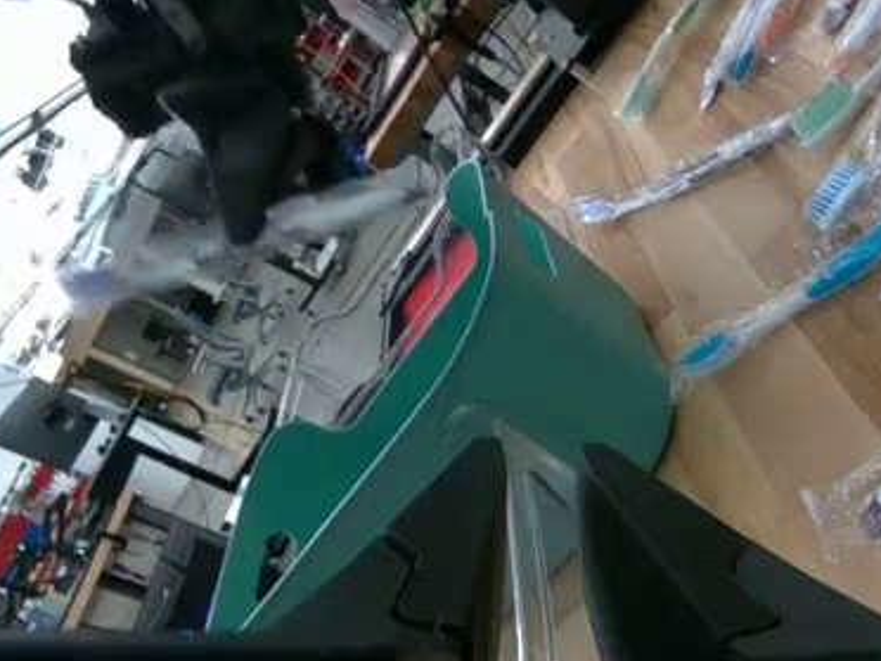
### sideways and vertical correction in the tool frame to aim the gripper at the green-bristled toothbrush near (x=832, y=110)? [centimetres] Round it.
15 cm right / 4 cm up.

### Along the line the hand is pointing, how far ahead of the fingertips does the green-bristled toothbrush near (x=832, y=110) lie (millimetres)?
277 mm.

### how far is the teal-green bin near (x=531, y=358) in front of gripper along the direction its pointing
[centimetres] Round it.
19 cm.

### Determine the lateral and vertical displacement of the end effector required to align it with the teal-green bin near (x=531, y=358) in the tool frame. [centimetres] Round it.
1 cm right / 5 cm down.

